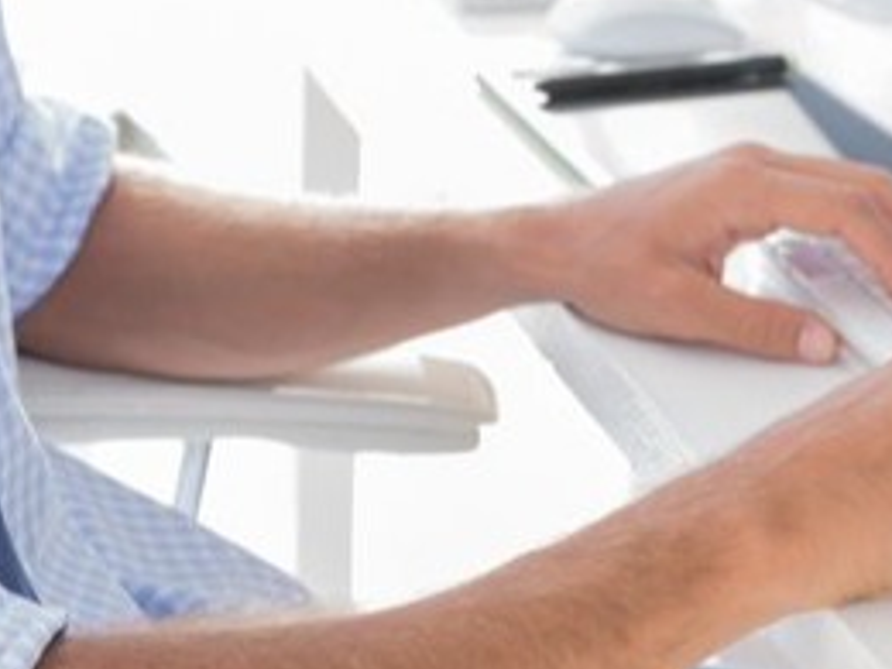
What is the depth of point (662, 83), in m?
1.77
